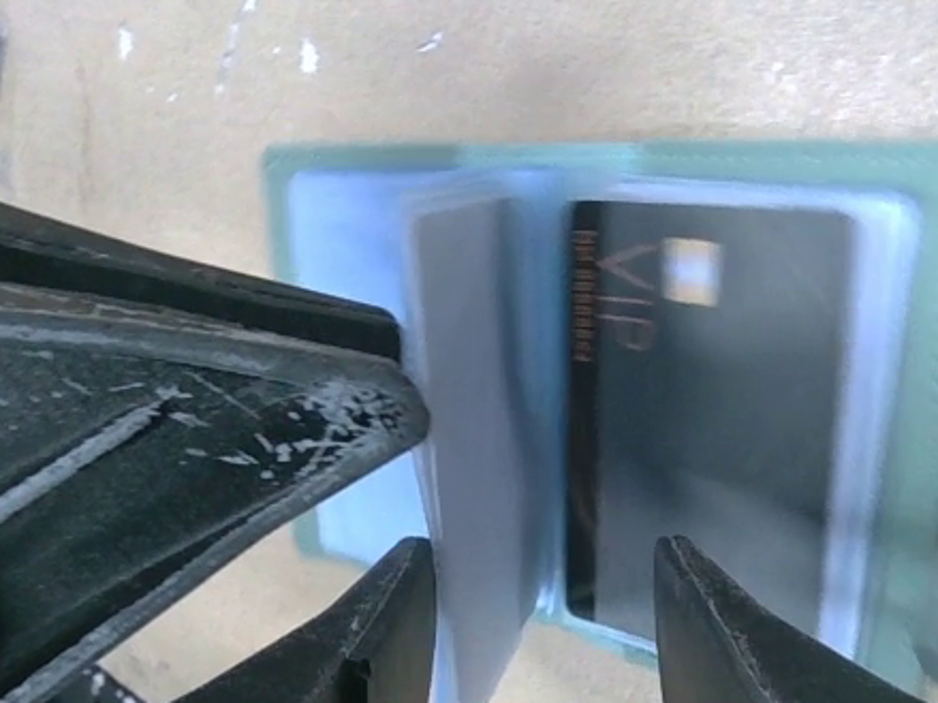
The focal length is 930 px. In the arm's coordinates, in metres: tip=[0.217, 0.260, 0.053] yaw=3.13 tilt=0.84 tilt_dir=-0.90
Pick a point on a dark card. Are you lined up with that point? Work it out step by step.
Dark card: at (708, 285)
Where the gripper would land if lowered straight down: (659, 494)
Offset right in the image ≈ 0.008 m
Offset up in the image ≈ 0.040 m
Image right, in the arm's axes = (cos(yaw), sin(yaw)) = (cos(3.13), sin(3.13)) = (-1.000, 0.012)
Image up, in the arm's axes = (-sin(yaw), cos(yaw)) = (-0.012, -1.000)
Move = offset right * image right + offset up * image up = 0.008 * (-1.000, 0.012) + 0.040 * (-0.012, -1.000) = (-0.008, -0.040) m
Target = tip + move = (0.217, 0.260) + (-0.008, -0.040) = (0.209, 0.220) m
Length of the move = sqrt((-0.008)^2 + (-0.040)^2) = 0.041 m
Lined up (within 0.02 m)? 0.041 >= 0.02, so no
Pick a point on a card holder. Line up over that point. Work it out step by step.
Card holder: at (481, 466)
Where the gripper would land if lowered straight down: (659, 494)
Offset right in the image ≈ -0.021 m
Offset up in the image ≈ 0.009 m
Image right, in the arm's axes = (cos(yaw), sin(yaw)) = (cos(3.13), sin(3.13)) = (-1.000, 0.012)
Image up, in the arm's axes = (-sin(yaw), cos(yaw)) = (-0.012, -1.000)
Move = offset right * image right + offset up * image up = -0.021 * (-1.000, 0.012) + 0.009 * (-0.012, -1.000) = (0.021, -0.009) m
Target = tip + move = (0.217, 0.260) + (0.021, -0.009) = (0.238, 0.251) m
Length of the move = sqrt(0.021^2 + (-0.009)^2) = 0.023 m
Lined up before the move (within 0.02 m)? 0.023 >= 0.02, so no
